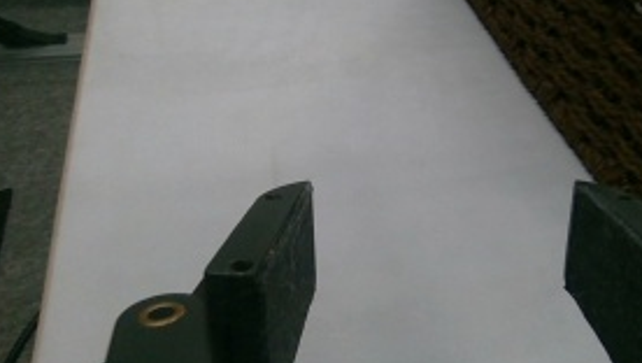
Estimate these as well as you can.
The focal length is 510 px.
Estimate how far from the lens point (636,31) is. Give it in cm.
=> 17.4
Estimate how far from the lens point (331,82) is. Give it in cm.
=> 24.1
Estimate how far from the lens point (205,178) is. Give it in cm.
=> 20.1
Estimate how far from the lens point (389,54) is. Give it in cm.
=> 25.7
Estimate how far from the lens point (633,236) is. Give it in cm.
=> 7.6
Estimate how far from the lens point (252,191) is. Give it in cm.
=> 19.7
So how far away from us is point (440,129) in this picture in cm?
=> 22.1
Compute the norm of the vector from point (205,178) to point (389,54). Give it in cm.
=> 11.5
